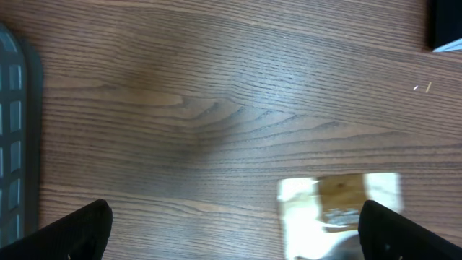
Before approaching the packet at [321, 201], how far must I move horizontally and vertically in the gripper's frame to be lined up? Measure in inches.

4.5 to the right, then 5.5 down

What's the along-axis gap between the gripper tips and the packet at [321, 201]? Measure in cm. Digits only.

15.8

